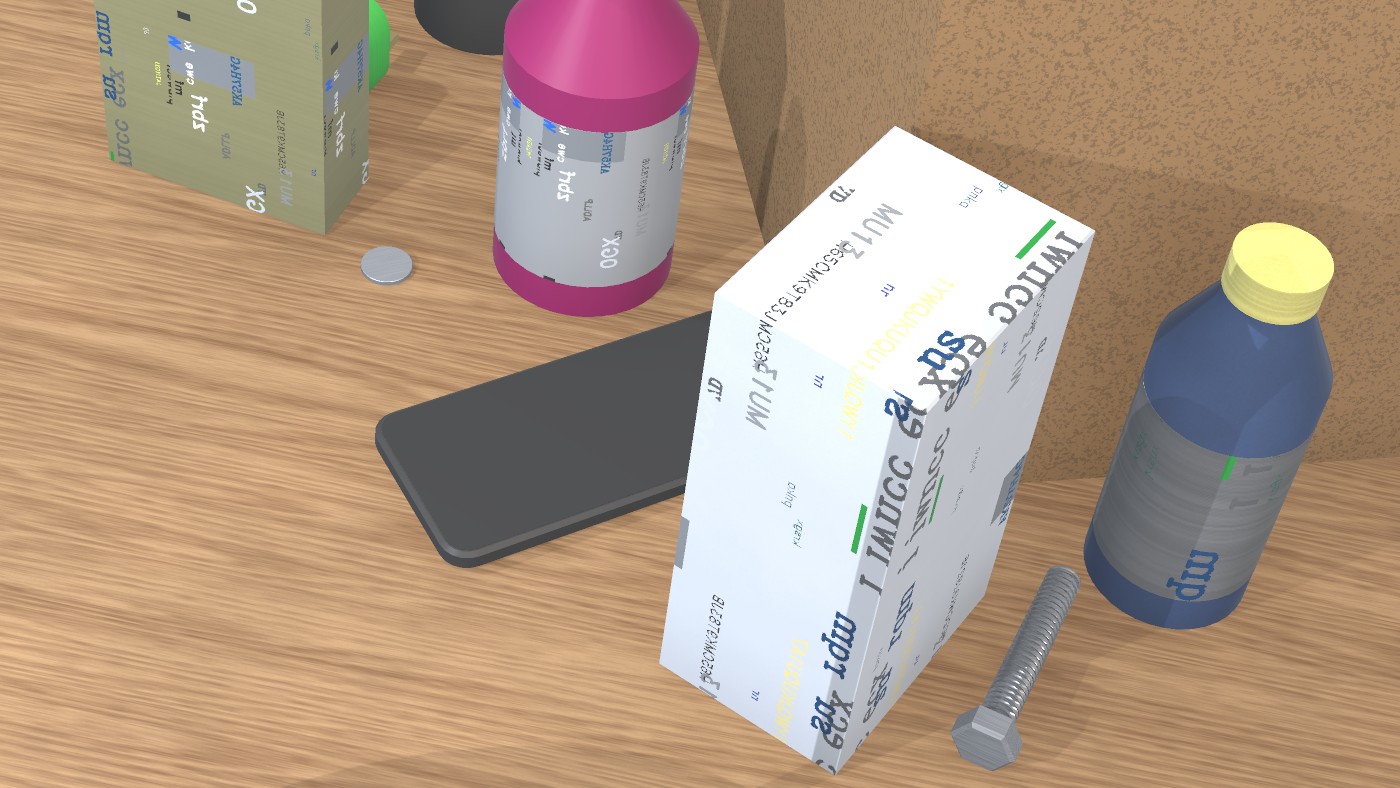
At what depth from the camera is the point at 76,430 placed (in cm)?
79.1

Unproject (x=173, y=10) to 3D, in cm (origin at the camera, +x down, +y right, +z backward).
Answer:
(-13.2, -18.1, -81.7)

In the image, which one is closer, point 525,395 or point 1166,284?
point 1166,284

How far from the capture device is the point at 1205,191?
72.8 cm

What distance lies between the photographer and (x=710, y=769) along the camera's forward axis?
2.378 ft

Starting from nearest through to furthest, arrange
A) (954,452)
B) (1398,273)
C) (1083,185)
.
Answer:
(954,452) → (1083,185) → (1398,273)

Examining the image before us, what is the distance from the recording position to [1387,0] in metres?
0.683

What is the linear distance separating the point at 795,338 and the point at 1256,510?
0.197 metres

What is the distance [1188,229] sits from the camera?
2.427ft

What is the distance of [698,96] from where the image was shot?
0.943 meters

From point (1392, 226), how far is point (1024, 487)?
151 millimetres

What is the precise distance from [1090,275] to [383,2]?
35.2 cm

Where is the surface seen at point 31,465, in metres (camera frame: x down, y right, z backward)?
(0.023, -0.219, -0.779)

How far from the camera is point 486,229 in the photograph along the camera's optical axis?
878 mm

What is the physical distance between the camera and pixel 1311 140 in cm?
72.0

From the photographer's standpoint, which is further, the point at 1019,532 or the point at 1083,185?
the point at 1019,532

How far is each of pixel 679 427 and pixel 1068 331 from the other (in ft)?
0.448
